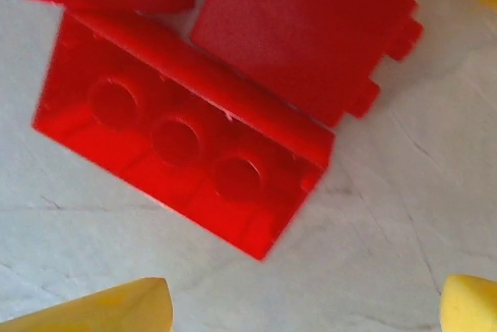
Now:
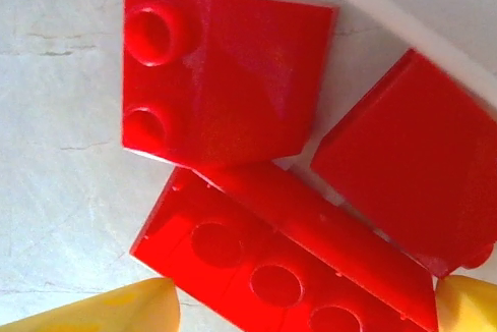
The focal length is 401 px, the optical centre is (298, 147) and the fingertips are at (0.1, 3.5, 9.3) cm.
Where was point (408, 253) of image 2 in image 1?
[294, 105]
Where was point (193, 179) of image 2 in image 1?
[81, 33]
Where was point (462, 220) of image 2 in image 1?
[325, 52]
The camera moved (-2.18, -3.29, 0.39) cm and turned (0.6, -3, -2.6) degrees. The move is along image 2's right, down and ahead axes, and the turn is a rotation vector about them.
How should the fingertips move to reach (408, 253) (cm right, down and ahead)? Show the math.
Same point in image 1: (294, 105)
Lens distortion: small
Without the rotation = (294, 105) rotated by (-0.6, 3, 2.6) degrees = (317, 110)
Disparity in y = 110 − 253 = -143 px
Pixels from centre = 110 − 147 = -37 px
Depth = (focal length × move down − pixels from centre × move ahead) / disparity = (401 × (-3.29) − (-37) × 0.39) / (-143) = (-1319.29 − (-14.43)) / (-143) = -1304.86 / (-143) = 9.1 cm
Right of the camera = (x − centre x) × depth / focal length = (408 − 298) × 9.1 / 401 = 2.5 cm
Down from the camera = (y − centre y) × depth / focal length = (253 − 147) × 9.1 / 401 = 2.4 cm
Offset = (right, down, depth) − fingertips = (2.5, 2.4, 9.1) − (0.1, 3.5, 9.3) = (2.4, -1.1, -0.2) cm
Would the fingertips close on that exact spot? maybe
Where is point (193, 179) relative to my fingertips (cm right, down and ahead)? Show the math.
Same point in image 1: (81, 33)
Lens distortion: small
Without the rotation = (81, 33) rotated by (-0.6, 3, 2.6) degrees = (113, 31)
Disparity in y = 31 − 179 = -148 px
Pixels from centre = 31 − 147 = -116 px
Depth = (focal length × move down − pixels from centre × move ahead) / disparity = (401 × (-3.29) − (-116) × 0.39) / (-148) = (-1319.29 − (-45.24)) / (-148) = -1274.05 / (-148) = 8.6 cm
Right of the camera = (x − centre x) × depth / focal length = (193 − 298) × 8.6 / 401 = -2.3 cm
Down from the camera = (y − centre y) × depth / focal length = (179 − 147) × 8.6 / 401 = 0.7 cm
Offset = (right, down, depth) − fingertips = (-2.3, 0.7, 8.6) − (0.1, 3.5, 9.3) = (-2.4, -2.8, -0.7) cm
Would the fingertips close on that exact spot? no
